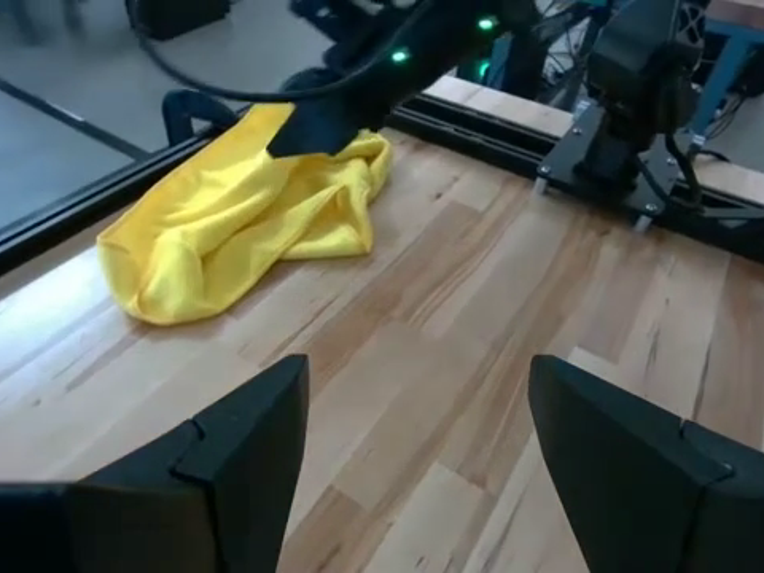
For alignment with the yellow towel at (247, 209), the direction of travel is left.
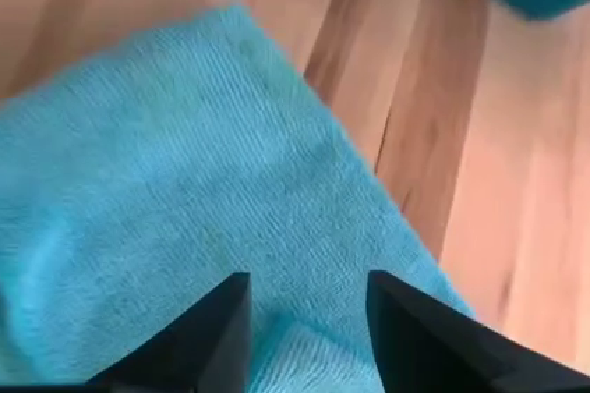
For alignment with the cloth at (166, 174), the direction of travel is left.
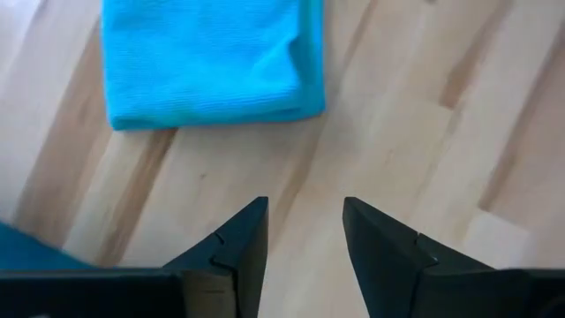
For alignment with the light blue towel at (213, 61), the direction of travel is left.
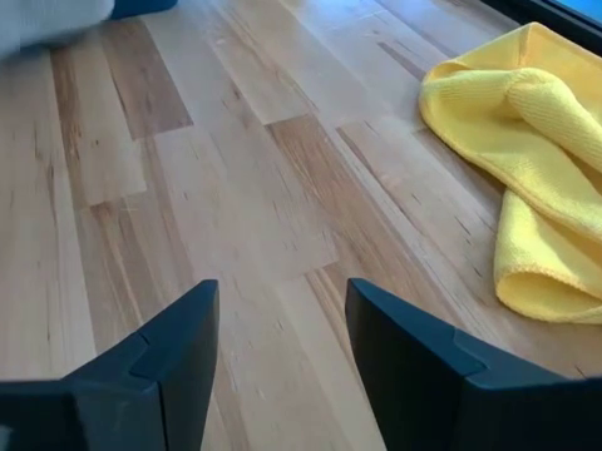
For alignment with the yellow towel at (532, 107), the direction of travel is right.
